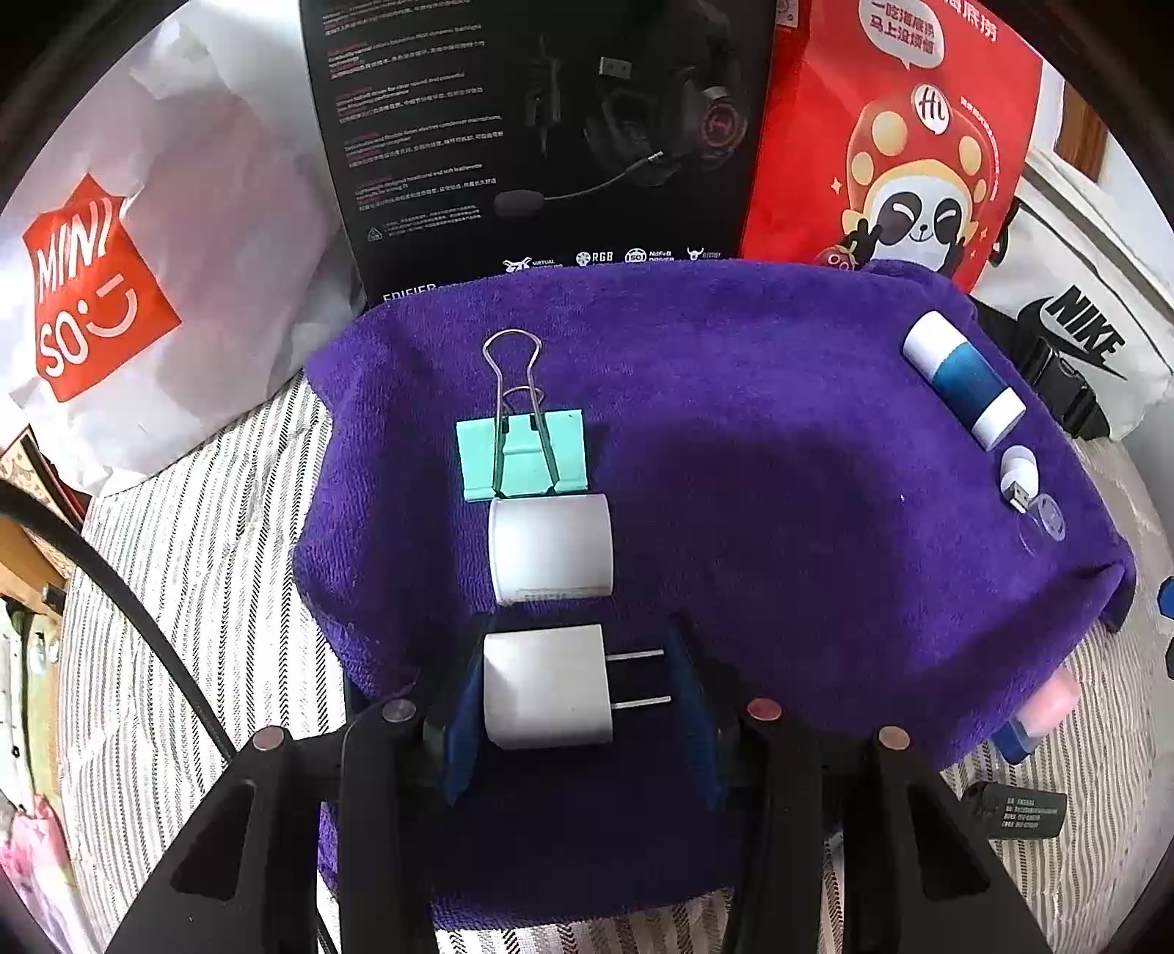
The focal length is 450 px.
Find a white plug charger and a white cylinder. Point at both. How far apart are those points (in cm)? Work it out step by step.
White plug charger: pixel (547, 687), depth ≈ 9.6 cm
White cylinder: pixel (551, 547), depth ≈ 11.1 cm
Gap across the image ≈ 3.0 cm
Depth gap = 11.1 - 9.6 = 1.5 cm
Distance = √(gap across the image² + depth gap²) = √(3.0² + 1.5²) = 3.4 cm
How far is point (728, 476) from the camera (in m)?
0.15
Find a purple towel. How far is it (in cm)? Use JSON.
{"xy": [771, 514], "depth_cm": 14.5}
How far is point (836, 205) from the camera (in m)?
0.17
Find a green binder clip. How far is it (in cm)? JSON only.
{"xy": [522, 456], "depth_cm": 14.3}
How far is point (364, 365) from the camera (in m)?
0.14
